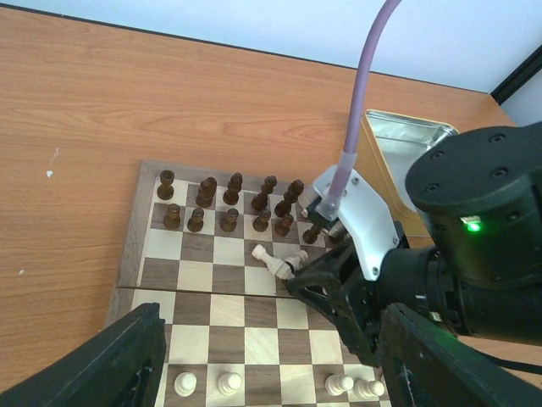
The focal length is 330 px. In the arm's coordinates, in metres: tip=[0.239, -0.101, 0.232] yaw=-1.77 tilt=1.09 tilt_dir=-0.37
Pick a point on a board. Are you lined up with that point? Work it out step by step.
Board: pixel (234, 320)
Going straight down, the gripper lands at: (191, 397)
Error right in the image ≈ 0.028 m
Error up in the image ≈ 0.062 m
Image right, in the arm's axes = (cos(yaw), sin(yaw)) = (cos(-1.77), sin(-1.77)) = (-0.198, -0.980)
Image up, in the arm's axes = (-sin(yaw), cos(yaw)) = (0.980, -0.198)
Move = error right × image right + error up × image up = 0.028 × (-0.198, -0.980) + 0.062 × (0.980, -0.198) = (0.055, -0.040) m
Goal = tip + move = (0.239, -0.101) + (0.055, -0.040) = (0.294, -0.141) m
Distance to move = √(0.055² + (-0.040)²) = 0.068 m
Lined up (within 0.02 m)? 0.068 ≥ 0.02, so no
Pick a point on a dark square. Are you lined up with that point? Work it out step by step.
Dark square: pixel (198, 246)
Going straight down, the gripper lands at: (191, 397)
Error right in the image ≈ -0.010 m (measured parallel to the ground, though from here the point appears right of the landing spot)
Error up in the image ≈ 0.127 m
Image right, in the arm's axes = (cos(yaw), sin(yaw)) = (cos(-1.77), sin(-1.77)) = (-0.198, -0.980)
Image up, in the arm's axes = (-sin(yaw), cos(yaw)) = (0.980, -0.198)
Move = error right × image right + error up × image up = -0.010 × (-0.198, -0.980) + 0.127 × (0.980, -0.198) = (0.126, -0.015) m
Goal = tip + move = (0.239, -0.101) + (0.126, -0.015) = (0.365, -0.116) m
Distance to move = √(0.126² + (-0.015)²) = 0.127 m
Lined up (within 0.02 m)? 0.127 ≥ 0.02, so no
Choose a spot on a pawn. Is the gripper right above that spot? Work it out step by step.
Pawn: pixel (195, 225)
Going straight down, the gripper lands at: (191, 397)
Error right in the image ≈ -0.018 m
Error up in the image ≈ 0.144 m
Image right, in the arm's axes = (cos(yaw), sin(yaw)) = (cos(-1.77), sin(-1.77)) = (-0.198, -0.980)
Image up, in the arm's axes = (-sin(yaw), cos(yaw)) = (0.980, -0.198)
Move = error right × image right + error up × image up = -0.018 × (-0.198, -0.980) + 0.144 × (0.980, -0.198) = (0.145, -0.011) m
Goal = tip + move = (0.239, -0.101) + (0.145, -0.011) = (0.384, -0.112) m
Distance to move = √(0.145² + (-0.011)²) = 0.145 m
Lined up (within 0.02 m)? 0.145 ≥ 0.02, so no
